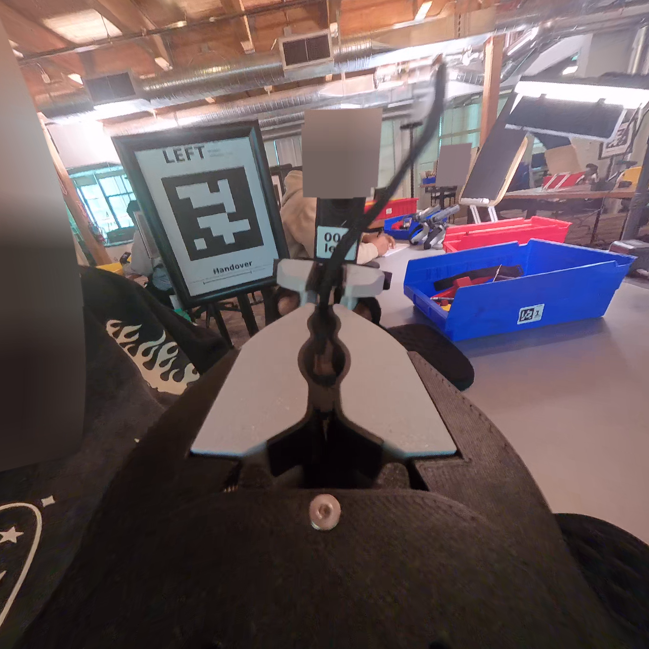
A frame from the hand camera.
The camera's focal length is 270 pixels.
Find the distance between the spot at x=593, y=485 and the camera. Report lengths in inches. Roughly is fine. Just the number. 9
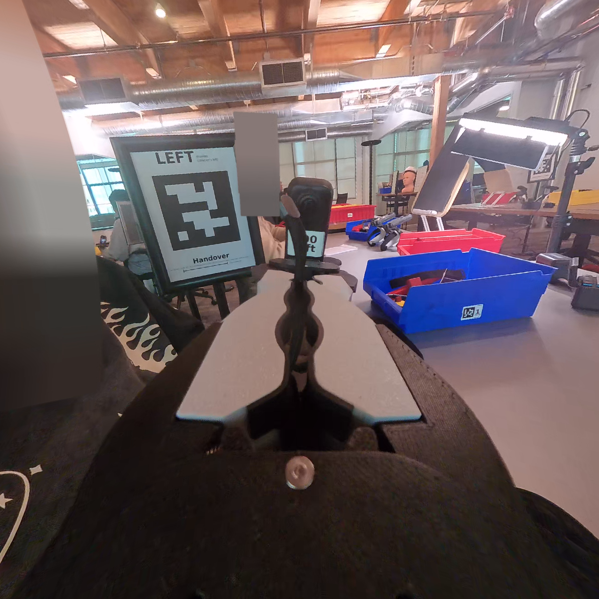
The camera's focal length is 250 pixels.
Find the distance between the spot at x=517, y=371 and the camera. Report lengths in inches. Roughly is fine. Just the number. 15
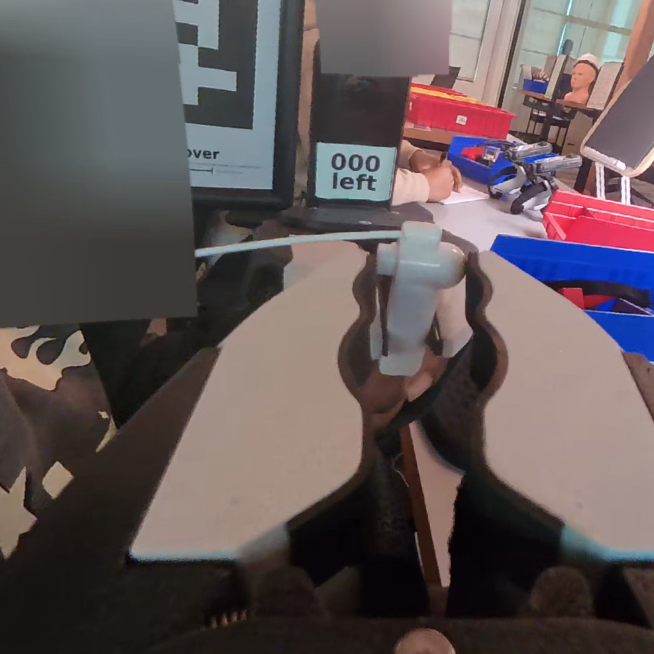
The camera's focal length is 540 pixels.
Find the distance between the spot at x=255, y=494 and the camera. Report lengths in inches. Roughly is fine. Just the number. 3
